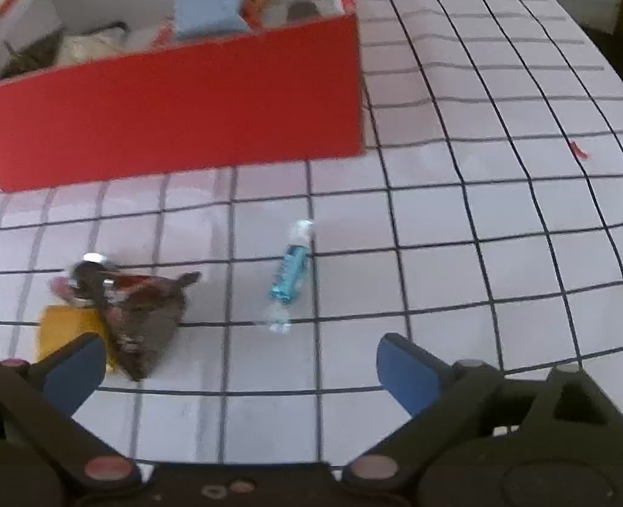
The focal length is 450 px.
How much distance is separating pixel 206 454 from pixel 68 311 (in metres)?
0.108

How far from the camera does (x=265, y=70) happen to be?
20.7cm

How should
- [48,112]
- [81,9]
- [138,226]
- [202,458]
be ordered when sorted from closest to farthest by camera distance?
[202,458], [48,112], [138,226], [81,9]

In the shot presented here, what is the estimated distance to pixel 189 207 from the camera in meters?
0.269

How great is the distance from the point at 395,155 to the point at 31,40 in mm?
324

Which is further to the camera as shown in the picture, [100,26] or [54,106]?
[100,26]

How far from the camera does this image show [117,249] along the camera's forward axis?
259 mm

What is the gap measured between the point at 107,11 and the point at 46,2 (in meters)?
0.063

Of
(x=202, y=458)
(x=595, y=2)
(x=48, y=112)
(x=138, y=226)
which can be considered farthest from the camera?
(x=595, y=2)

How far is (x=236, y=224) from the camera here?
10.26 inches

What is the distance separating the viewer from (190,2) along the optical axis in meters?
0.303

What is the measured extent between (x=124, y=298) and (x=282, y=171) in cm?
12.9

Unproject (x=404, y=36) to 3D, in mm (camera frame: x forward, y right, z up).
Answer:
(336, 82, 175)

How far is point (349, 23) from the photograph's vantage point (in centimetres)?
19.0

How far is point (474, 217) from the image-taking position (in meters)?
0.250

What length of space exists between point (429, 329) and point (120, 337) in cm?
15.4

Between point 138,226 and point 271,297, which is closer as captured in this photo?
point 271,297

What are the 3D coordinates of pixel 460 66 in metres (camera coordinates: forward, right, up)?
(0.314, 0.119, 0.141)

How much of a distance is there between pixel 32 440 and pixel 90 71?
19.6 centimetres

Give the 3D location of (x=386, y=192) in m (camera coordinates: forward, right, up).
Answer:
(0.263, 0.045, 0.035)

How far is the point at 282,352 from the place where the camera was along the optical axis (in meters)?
0.222

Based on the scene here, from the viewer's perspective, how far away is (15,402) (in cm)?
6.4

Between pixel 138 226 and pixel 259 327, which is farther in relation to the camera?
pixel 138 226
